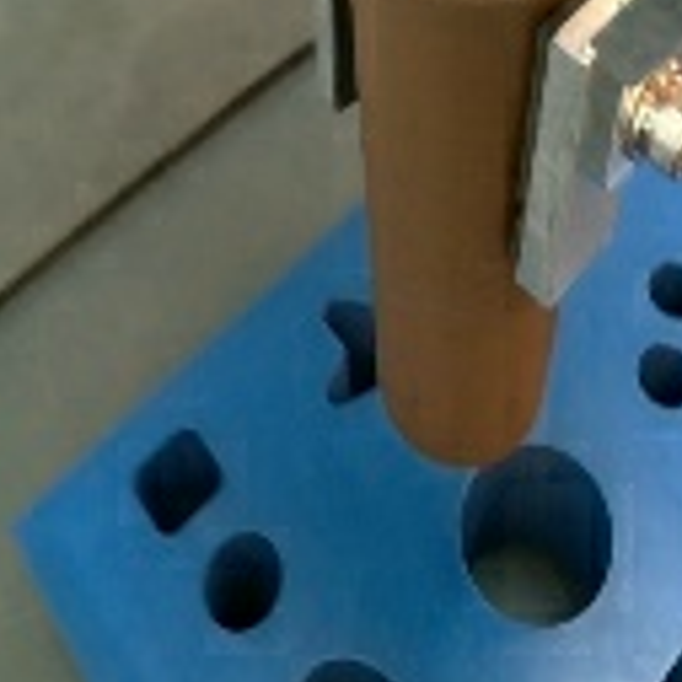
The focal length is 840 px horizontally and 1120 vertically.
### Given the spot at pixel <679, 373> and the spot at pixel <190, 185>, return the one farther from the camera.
The spot at pixel <190, 185>

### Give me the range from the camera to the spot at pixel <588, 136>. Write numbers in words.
One hundred fifteen millimetres

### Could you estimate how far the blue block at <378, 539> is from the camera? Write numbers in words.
Two hundred forty-two millimetres

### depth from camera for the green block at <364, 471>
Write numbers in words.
Green block not found

